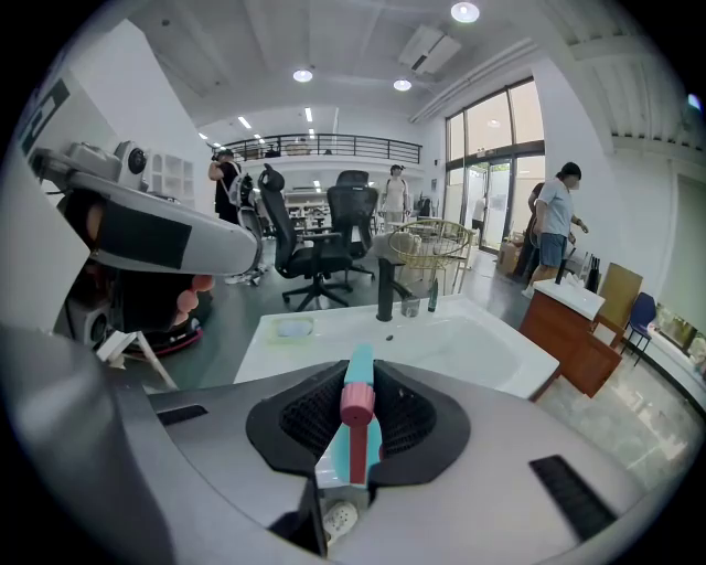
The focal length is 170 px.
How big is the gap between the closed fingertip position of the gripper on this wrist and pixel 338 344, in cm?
28.2

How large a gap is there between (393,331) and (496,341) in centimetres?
28.4

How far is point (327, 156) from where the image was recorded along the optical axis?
438.7 centimetres

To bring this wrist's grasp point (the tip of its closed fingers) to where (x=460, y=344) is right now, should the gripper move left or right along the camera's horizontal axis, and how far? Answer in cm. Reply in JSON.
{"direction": "right", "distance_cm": 26.0}

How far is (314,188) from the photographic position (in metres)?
4.874

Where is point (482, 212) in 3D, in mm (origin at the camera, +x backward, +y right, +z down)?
(-3470, 3118, -1734)

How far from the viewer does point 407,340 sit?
1.274ft

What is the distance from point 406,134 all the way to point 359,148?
71.61 inches

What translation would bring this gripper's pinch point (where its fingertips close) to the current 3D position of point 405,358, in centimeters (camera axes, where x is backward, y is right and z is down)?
(-23.5, 10.9, 11.7)

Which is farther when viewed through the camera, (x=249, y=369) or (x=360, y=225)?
(x=360, y=225)

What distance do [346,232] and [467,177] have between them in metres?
4.519

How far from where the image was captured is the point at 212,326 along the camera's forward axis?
45.76 inches

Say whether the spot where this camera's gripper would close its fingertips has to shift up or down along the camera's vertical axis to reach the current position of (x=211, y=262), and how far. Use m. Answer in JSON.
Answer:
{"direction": "up", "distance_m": 0.062}

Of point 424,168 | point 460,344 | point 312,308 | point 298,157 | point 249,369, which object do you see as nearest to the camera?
point 249,369

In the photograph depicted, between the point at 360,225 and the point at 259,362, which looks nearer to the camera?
the point at 259,362

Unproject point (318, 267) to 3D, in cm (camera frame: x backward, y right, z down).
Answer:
(-106.3, -26.4, -8.8)

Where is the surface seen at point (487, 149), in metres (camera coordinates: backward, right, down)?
(-2.847, 3.155, -3.246)

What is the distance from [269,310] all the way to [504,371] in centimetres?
158.2

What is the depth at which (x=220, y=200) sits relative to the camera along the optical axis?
143.4 centimetres

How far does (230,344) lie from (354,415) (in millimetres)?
1400

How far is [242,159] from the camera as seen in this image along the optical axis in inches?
165.08

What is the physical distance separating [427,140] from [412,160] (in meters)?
0.915

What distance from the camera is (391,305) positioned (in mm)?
434

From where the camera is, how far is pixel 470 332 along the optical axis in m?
0.396

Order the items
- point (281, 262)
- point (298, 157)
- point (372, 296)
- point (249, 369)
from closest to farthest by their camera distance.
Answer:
point (249, 369) → point (281, 262) → point (372, 296) → point (298, 157)

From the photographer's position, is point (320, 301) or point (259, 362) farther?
point (320, 301)

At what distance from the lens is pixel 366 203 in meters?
1.443
